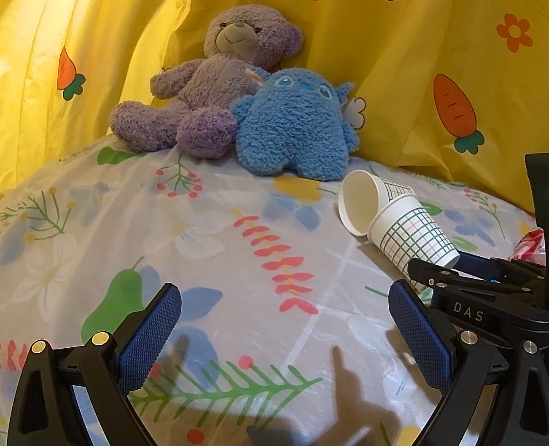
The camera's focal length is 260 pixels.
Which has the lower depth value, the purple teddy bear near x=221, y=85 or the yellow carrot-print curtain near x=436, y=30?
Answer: the yellow carrot-print curtain
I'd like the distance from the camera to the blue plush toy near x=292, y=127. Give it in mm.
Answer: 332mm
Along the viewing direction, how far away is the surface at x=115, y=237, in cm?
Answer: 21.2cm
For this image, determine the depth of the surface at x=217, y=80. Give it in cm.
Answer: 40.9cm
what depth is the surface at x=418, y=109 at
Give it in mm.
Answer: 313mm
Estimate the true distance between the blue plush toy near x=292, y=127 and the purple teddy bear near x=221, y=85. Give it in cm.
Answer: 18.8cm
